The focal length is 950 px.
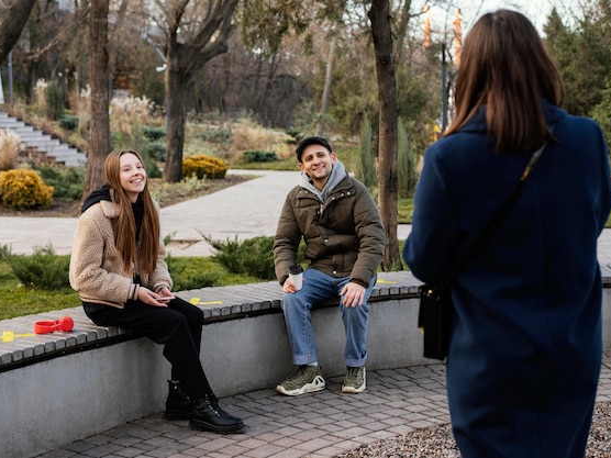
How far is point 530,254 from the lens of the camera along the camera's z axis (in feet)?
7.54

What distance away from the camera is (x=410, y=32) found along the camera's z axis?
35103mm

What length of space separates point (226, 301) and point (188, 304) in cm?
55

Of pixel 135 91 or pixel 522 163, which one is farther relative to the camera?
pixel 135 91

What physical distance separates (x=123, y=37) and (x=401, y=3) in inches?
852

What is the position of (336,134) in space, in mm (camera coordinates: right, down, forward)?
(1407, -4245, 42503)

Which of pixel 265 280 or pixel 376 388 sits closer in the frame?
pixel 376 388

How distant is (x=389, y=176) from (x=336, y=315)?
2.53 metres

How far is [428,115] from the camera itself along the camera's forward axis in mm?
31166

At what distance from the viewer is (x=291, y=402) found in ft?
17.5

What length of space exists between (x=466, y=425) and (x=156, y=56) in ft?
166

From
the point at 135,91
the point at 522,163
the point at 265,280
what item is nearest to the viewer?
the point at 522,163

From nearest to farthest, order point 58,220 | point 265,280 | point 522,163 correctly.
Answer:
point 522,163 → point 265,280 → point 58,220

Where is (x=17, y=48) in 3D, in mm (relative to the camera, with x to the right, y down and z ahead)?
(-13146, -8213, 43095)

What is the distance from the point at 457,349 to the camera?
2.43 meters

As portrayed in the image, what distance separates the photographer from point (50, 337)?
4.54 metres

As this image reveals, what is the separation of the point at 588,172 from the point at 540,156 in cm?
15

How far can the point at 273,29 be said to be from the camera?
8546 mm

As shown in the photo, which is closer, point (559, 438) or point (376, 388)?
point (559, 438)

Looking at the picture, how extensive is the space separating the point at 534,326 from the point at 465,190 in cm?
37

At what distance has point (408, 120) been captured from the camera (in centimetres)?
2966

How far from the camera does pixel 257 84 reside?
60368 millimetres

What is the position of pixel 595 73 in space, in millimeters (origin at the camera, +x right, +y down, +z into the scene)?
(9036, -4870, 29552)
